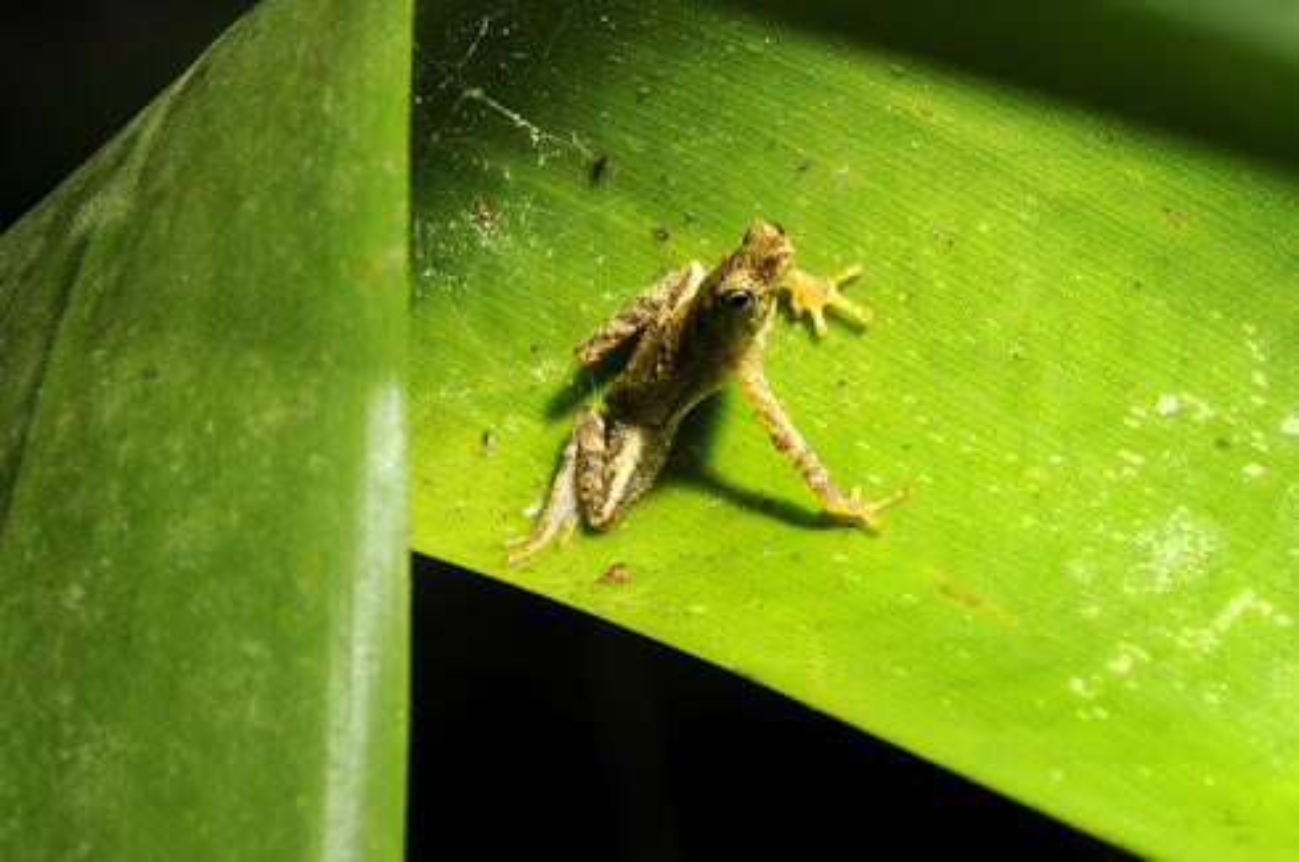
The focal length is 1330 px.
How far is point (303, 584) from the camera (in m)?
0.052
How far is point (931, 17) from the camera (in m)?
0.070
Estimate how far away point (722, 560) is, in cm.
7.9
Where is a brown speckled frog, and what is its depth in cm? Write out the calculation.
Pixel: (685, 375)
Edge pixels: (510, 555), (860, 269)
Size in pixels = √((860 − 510)² + (555 − 269)²) = 452 px
Real size ≈ 3.0 cm
Distance = focal length × real size / size in pixels = 1330 × 3.0 / 452 = 8.8 cm
